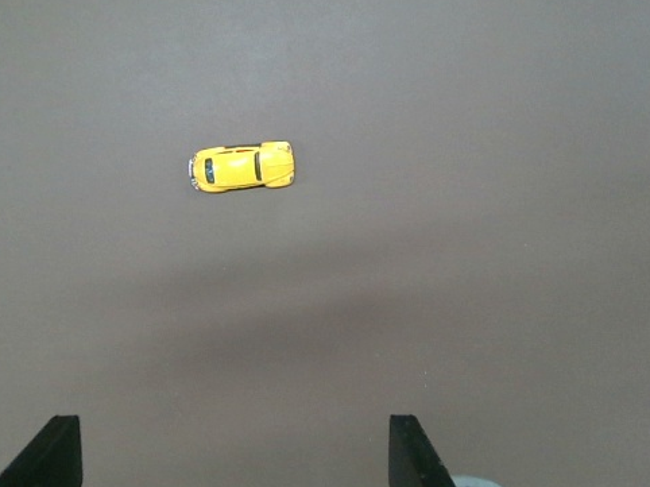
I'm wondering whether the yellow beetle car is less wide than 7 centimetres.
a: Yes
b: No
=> a: Yes
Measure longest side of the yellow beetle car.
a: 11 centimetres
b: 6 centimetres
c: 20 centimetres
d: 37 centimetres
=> a: 11 centimetres
